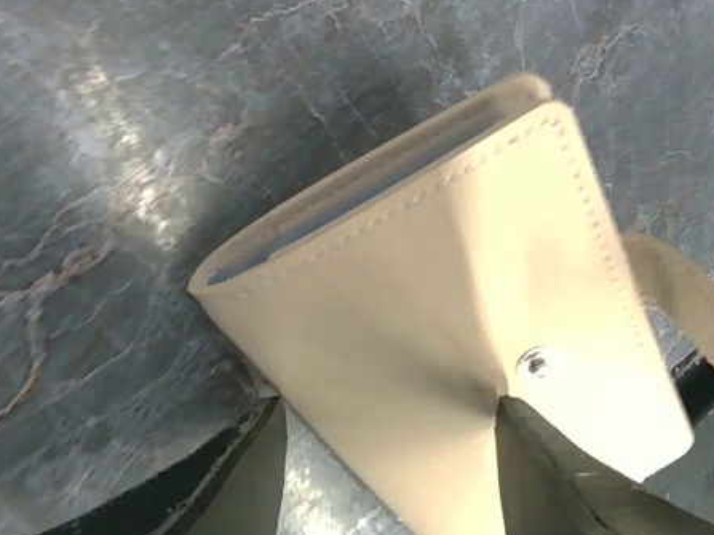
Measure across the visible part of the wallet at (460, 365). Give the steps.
Actual span ≈ 7.6 cm
Opposite edges: (351, 469), (613, 221)
Span in the image = √((613 − 351)² + (469 − 221)²) = 361 px
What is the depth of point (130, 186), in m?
0.125
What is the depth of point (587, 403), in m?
0.148
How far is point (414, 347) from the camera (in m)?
0.133
